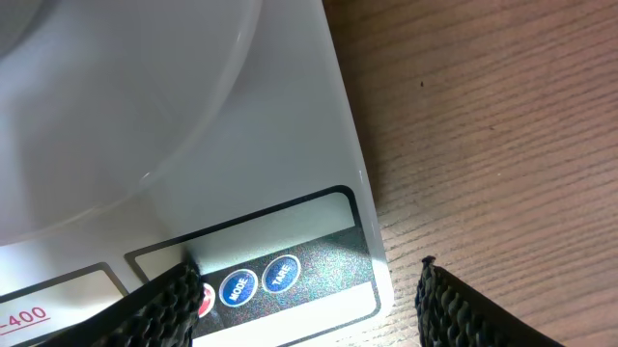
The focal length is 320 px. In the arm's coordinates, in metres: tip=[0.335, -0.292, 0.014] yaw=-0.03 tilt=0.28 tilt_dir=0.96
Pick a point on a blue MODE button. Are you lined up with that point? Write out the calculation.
Blue MODE button: at (238, 287)
Going straight down, the gripper lands at: (306, 275)
Error right in the picture ≈ -0.021 m
Error up in the picture ≈ -0.004 m
Picture right, in the arm's axes = (cos(yaw), sin(yaw)) = (cos(-0.03), sin(-0.03)) = (1.000, -0.030)
Picture up, in the arm's axes = (-sin(yaw), cos(yaw)) = (0.030, 1.000)
Move = error right * picture right + error up * picture up = -0.021 * (1.000, -0.030) + (-0.004) * (0.030, 1.000) = (-0.021, -0.003) m
New position = tip + move = (0.335, -0.292) + (-0.021, -0.003) = (0.314, -0.295) m
Distance to move = sqrt((-0.021)^2 + (-0.003)^2) = 0.021 m
Lined up (within 0.02 m)? 0.021 >= 0.02, so no
